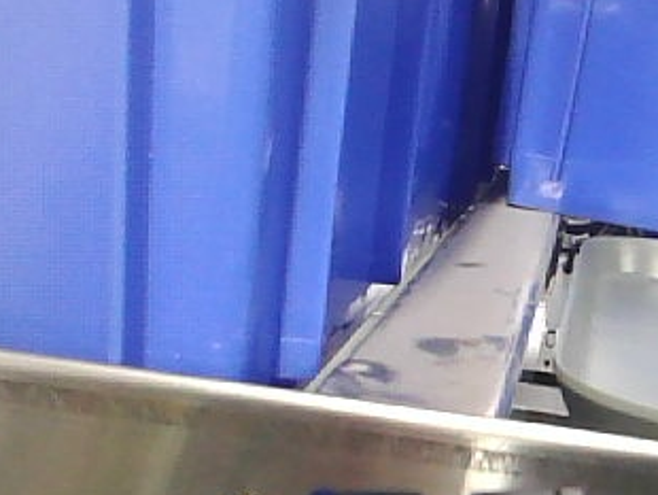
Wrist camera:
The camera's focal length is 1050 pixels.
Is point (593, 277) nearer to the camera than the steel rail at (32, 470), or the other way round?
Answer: Looks like the steel rail at (32, 470).
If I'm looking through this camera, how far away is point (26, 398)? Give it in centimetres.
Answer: Maybe 22 centimeters.
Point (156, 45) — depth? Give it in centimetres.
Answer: Close to 22 centimeters.
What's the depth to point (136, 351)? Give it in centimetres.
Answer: It's roughly 23 centimeters from the lens.
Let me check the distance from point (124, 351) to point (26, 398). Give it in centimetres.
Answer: It's about 2 centimeters.
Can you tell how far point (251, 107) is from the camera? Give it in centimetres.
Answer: I'd say 22 centimeters.
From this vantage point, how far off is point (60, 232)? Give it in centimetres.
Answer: The camera is 23 centimeters from point (60, 232).
